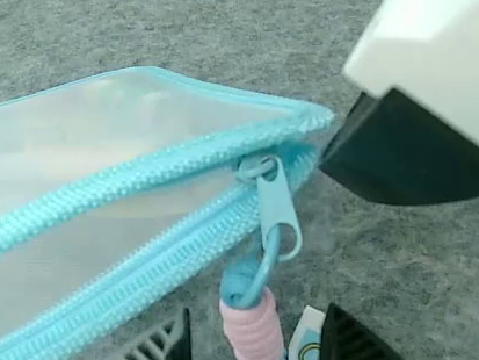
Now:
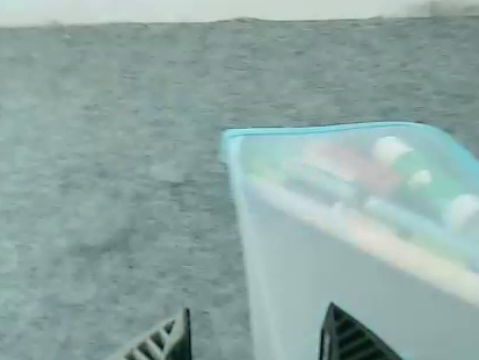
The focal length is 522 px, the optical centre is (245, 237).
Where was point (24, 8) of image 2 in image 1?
out of view
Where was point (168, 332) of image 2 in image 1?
on the gripper
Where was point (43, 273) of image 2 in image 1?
out of view
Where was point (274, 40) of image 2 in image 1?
out of view
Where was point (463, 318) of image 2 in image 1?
hidden
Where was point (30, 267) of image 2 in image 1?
out of view
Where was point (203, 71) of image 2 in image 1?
out of view
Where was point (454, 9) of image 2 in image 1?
out of view
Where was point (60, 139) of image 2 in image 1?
out of view
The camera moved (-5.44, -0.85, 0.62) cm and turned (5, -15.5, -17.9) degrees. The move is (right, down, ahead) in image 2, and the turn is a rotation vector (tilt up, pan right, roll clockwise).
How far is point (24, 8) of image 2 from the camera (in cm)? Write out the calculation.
Same point in image 1: out of view, so can't triangulate
Estimated depth ≈ 45.0 cm
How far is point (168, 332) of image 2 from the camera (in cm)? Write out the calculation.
Same point in image 1: it moves with the camera, so can't triangulate
Estimated depth ≈ 12.0 cm
